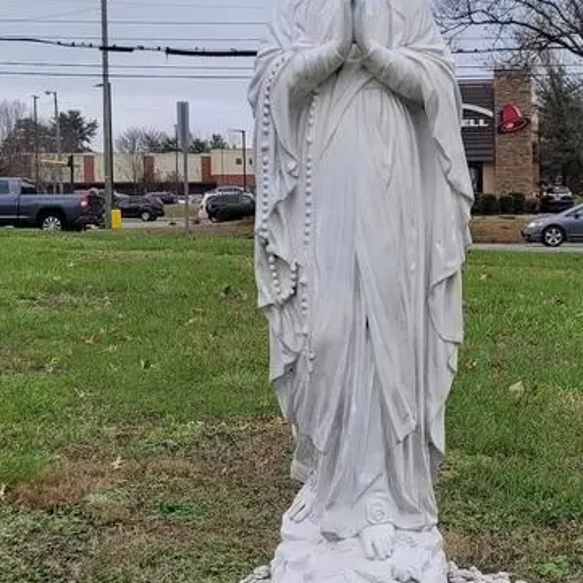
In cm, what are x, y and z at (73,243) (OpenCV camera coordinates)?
(-347, -78, 1849)

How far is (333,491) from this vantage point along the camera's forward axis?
3.69 m

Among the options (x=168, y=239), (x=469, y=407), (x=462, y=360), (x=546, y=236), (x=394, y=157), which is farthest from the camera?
(x=546, y=236)

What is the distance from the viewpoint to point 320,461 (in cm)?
371

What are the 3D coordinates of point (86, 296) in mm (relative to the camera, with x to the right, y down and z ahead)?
(-2130, 49, 12047)

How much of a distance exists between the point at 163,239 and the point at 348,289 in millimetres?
16862

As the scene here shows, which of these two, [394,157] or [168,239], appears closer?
[394,157]

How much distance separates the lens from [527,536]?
532cm

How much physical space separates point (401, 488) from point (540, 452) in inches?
127

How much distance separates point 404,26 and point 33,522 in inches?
130

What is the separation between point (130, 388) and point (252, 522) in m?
2.97

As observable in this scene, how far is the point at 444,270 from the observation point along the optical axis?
3627mm

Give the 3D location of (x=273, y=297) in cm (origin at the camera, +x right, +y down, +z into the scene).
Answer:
(-5, 2, 367)

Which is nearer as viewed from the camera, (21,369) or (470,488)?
(470,488)

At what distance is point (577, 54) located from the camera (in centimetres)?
2150

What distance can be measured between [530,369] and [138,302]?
4431 millimetres

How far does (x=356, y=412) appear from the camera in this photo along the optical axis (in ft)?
11.8

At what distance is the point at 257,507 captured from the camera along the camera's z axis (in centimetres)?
589

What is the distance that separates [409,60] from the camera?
349 cm

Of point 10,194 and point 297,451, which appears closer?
point 297,451

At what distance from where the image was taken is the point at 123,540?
5409 millimetres

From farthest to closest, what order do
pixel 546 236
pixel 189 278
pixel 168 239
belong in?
pixel 546 236
pixel 168 239
pixel 189 278

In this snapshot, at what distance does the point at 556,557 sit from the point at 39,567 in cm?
229
